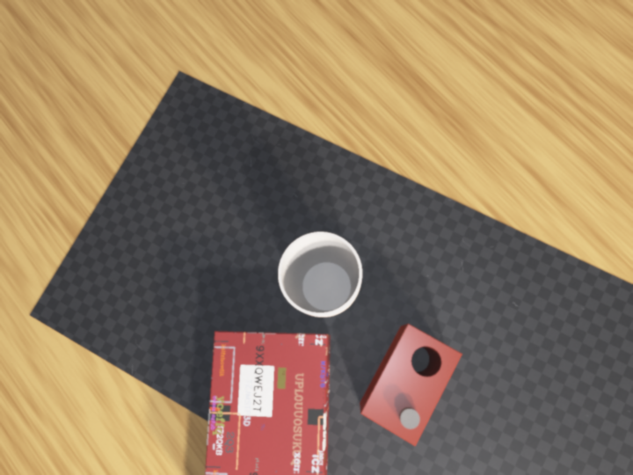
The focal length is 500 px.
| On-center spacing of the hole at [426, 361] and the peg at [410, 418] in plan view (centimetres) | 3.7 cm |
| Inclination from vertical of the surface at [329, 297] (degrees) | 90° |
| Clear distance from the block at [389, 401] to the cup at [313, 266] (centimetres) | 3.9 cm |
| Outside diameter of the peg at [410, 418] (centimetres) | 1.2 cm |
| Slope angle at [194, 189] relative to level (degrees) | 0° |
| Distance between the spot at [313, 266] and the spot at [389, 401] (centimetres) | 12.2 cm |
